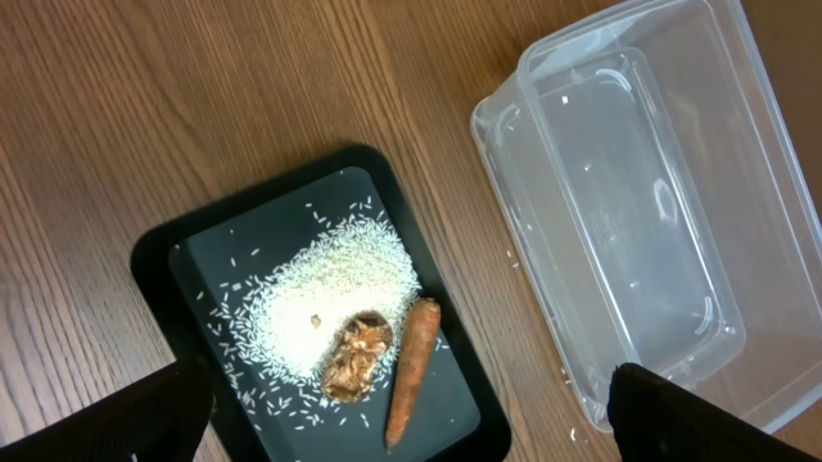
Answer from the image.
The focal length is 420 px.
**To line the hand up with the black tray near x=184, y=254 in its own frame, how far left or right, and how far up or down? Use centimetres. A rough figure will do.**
Left by 17cm and down by 8cm.

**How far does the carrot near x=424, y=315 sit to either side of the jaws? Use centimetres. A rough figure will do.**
Right by 1cm.

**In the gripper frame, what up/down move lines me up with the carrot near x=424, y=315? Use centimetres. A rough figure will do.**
Down by 13cm.

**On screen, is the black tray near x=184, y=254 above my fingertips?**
Yes.

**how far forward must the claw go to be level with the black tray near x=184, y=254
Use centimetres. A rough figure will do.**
Roughly 20cm.

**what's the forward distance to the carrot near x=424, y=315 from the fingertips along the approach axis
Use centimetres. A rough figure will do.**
Roughly 19cm.

